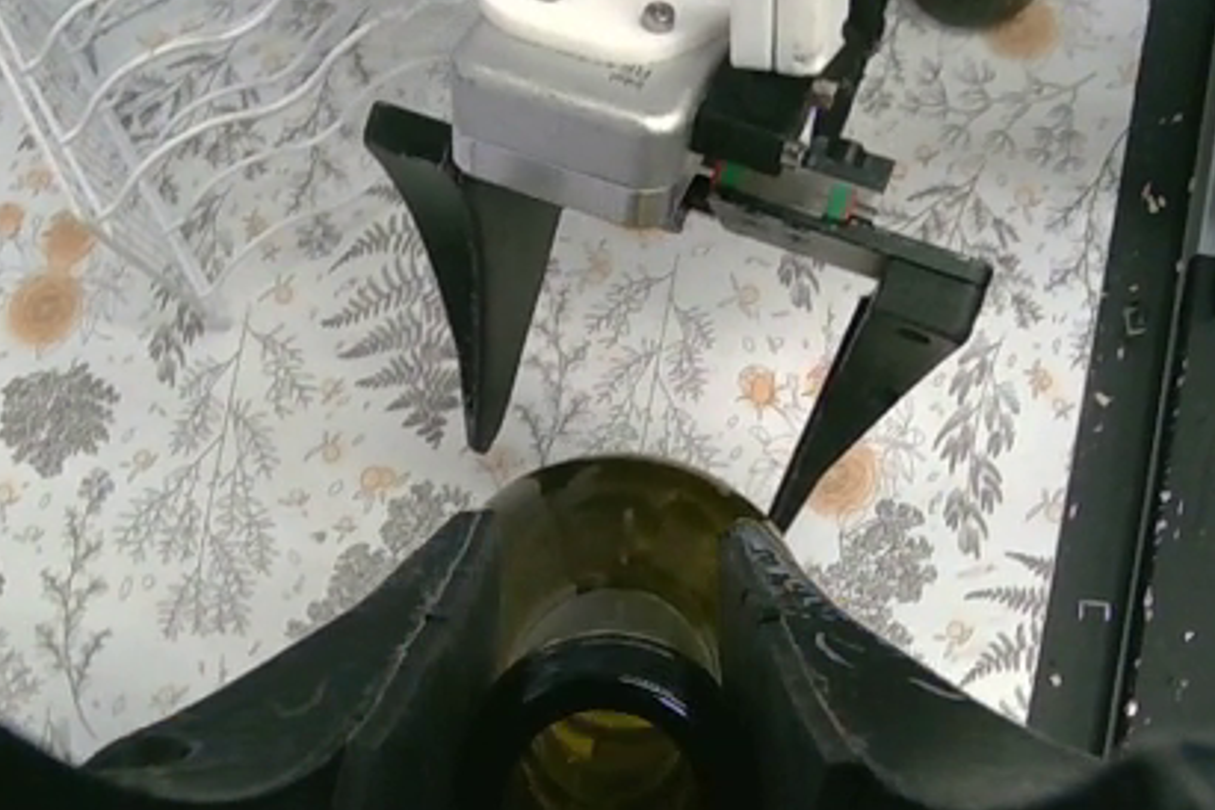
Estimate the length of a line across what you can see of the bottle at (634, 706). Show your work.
Real span ≈ 2.4 cm
Endpoints: (482, 703), (725, 708)
Span in the image = √((725 - 482)² + (708 - 703)²) = 243 px
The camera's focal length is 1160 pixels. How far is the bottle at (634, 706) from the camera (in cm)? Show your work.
Distance = focal length × real span / span in the image = 1160 × 2.4 / 243 = 11.5 cm
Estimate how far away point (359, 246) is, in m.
0.597
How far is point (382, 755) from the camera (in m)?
0.081
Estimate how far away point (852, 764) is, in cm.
7.2
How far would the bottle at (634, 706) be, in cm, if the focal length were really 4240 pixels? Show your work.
Distance = focal length × real span / span in the image = 4240 × 2.4 / 243 = 41.9 cm
